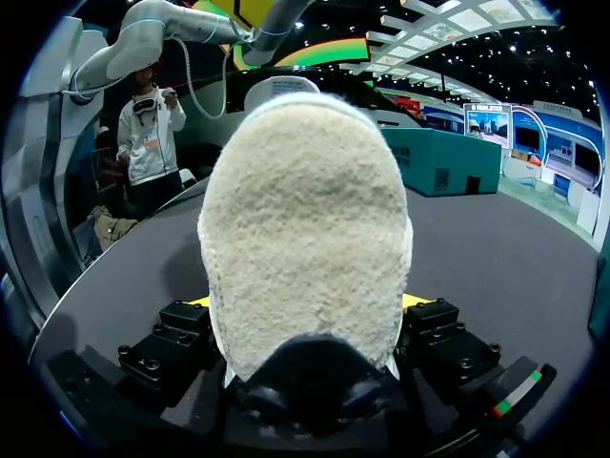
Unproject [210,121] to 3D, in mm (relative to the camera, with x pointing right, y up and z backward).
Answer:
(-1251, 1236, -2122)

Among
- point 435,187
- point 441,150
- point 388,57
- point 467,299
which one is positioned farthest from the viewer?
point 388,57

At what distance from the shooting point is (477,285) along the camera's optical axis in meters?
0.131

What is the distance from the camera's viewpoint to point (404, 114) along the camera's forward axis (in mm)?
2383

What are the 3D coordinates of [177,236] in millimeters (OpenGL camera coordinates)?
(-204, -26, -266)

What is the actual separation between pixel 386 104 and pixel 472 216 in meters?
2.691

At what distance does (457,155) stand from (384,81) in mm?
6358

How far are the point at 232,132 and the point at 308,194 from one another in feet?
8.509

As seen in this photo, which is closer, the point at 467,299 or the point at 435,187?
the point at 467,299

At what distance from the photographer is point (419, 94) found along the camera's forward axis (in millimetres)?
4876

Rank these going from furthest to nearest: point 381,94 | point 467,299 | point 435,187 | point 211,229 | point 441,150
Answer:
point 381,94, point 435,187, point 441,150, point 467,299, point 211,229

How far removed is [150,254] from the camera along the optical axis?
0.217m

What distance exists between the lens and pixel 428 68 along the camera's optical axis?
442.6cm

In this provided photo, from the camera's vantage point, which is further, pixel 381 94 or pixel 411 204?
pixel 381 94

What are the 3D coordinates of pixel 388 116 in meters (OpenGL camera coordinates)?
(1.079, 1.400, -2.358)

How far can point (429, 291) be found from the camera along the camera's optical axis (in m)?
0.141

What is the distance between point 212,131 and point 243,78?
0.793 m

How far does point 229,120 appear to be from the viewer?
2161 mm

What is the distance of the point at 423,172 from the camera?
36.7 centimetres

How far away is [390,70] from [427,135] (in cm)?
667.2

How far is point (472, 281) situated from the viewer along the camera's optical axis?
0.453ft

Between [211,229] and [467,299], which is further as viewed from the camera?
[467,299]

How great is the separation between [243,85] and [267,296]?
276.0cm
